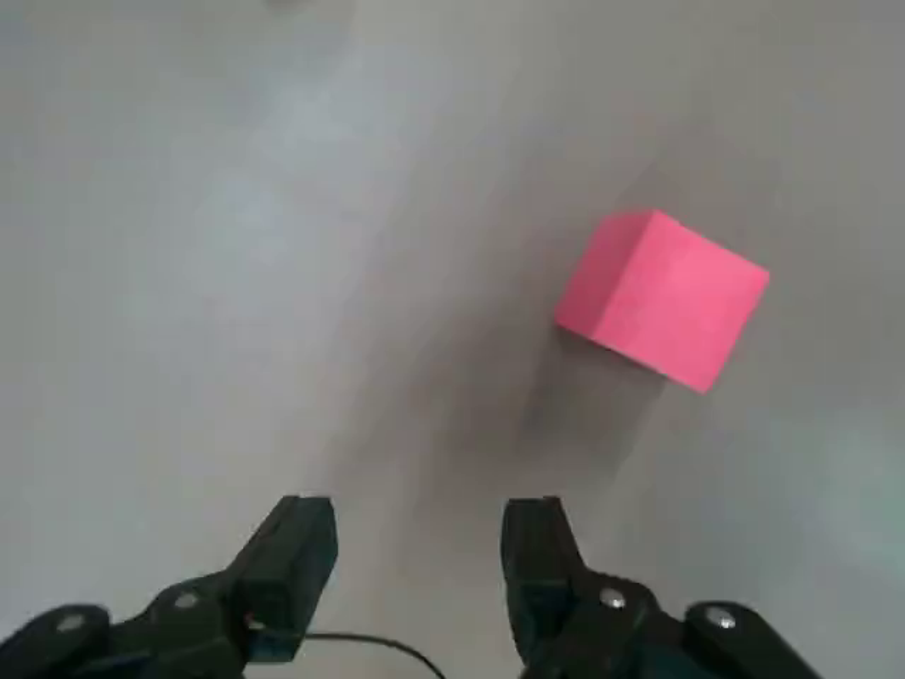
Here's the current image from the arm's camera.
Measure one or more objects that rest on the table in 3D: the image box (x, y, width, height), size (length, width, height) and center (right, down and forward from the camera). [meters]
1. pink cube: [556, 211, 213, 181]; [0.063, 0.058, 0.060]; [0.091, -0.020, 0.257] m

